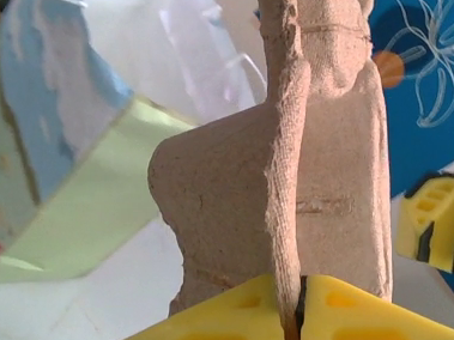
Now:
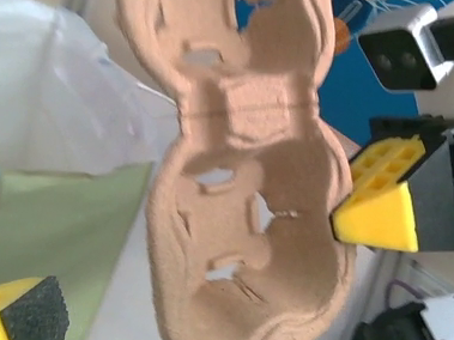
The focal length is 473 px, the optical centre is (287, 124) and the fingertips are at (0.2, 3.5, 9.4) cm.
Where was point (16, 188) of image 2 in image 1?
[139, 115]
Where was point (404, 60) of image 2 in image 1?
out of view
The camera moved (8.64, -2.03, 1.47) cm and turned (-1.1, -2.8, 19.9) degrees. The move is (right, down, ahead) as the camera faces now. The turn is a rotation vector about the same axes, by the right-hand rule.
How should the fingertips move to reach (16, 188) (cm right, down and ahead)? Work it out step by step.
In image 1: (139, 115)
Lens distortion: small
Without the rotation = (139, 115) rotated by (1.1, 2.8, -19.9) degrees = (168, 153)
Disparity in x = 168 - 16 = 152 px
Pixels from centre = 168 - 287 = -119 px
Depth = (focal length · move right - pixels from centre · move ahead) / disparity = (473 · 8.64 - (-119) · 1.47) / 152 = (4086.72 - (-174.93)) / 152 = 4261.65 / 152 = 28.0 cm
Right of the camera ≈ -16.2 cm
Down from the camera ≈ 3.8 cm
From the fingertips = (right, down, depth) - fingertips = (-16.2, 3.8, 28.0) - (0.2, 3.5, 9.4) = (-16.4, 0.3, 18.6) cm
Would closing now pinch that exact spot? no
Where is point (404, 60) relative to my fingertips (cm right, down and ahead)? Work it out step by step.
In image 1: out of view, so can't triangulate
Depth ≈ 25.2 cm
Right of the camera = (x - centre x) · depth / focal length = (404 - 287) · 25.2 / 473 = 6.2 cm
Down from the camera = (y - centre y) · depth / focal length = (60 - 124) · 25.2 / 473 = -3.4 cm
From the fingertips = (right, down, depth) - fingertips = (6.2, -3.4, 25.2) - (0.2, 3.5, 9.4) = (6.0, -6.9, 15.8) cm
Would closing now pinch that exact spot? no
